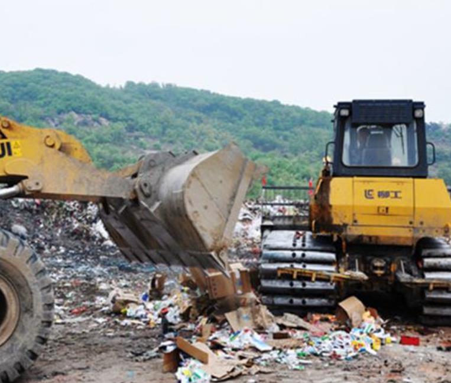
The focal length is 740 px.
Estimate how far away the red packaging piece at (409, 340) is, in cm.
740.6
